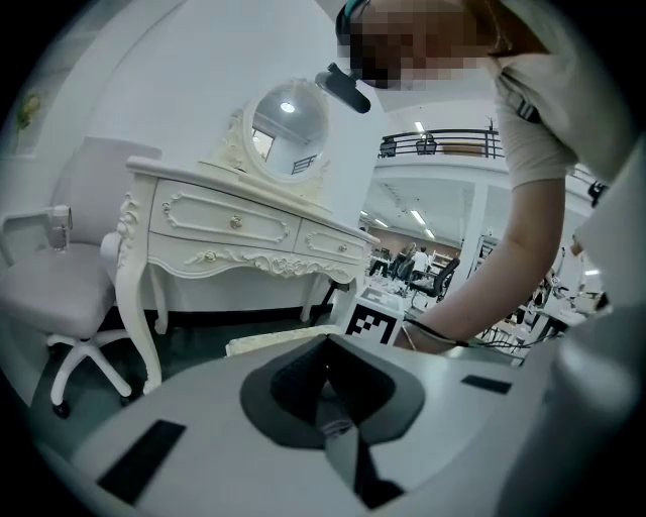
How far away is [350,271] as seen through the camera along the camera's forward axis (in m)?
0.688

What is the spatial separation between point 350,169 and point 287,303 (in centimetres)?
110.8

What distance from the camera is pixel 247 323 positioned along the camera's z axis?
2.952 ft

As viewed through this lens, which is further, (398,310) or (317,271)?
(317,271)

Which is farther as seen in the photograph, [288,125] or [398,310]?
[288,125]

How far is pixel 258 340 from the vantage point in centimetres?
30.4

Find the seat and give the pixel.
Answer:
(271, 341)

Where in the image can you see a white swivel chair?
(61,303)

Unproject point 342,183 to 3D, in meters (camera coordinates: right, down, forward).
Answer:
(0.146, -0.536, 1.024)

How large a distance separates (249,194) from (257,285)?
686mm

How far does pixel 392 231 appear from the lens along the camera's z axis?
5.377m

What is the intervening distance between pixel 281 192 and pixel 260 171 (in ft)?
0.531

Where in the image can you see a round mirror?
[288,127]

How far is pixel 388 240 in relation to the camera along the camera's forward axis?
17.909 feet

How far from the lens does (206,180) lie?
0.258m

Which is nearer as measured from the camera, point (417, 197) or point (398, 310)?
point (398, 310)

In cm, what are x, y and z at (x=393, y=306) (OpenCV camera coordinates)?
(8.7, 6.0, 17.2)

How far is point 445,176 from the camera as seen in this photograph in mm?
1973

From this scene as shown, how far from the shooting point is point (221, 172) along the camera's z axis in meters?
0.481

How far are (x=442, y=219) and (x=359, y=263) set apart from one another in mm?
4729
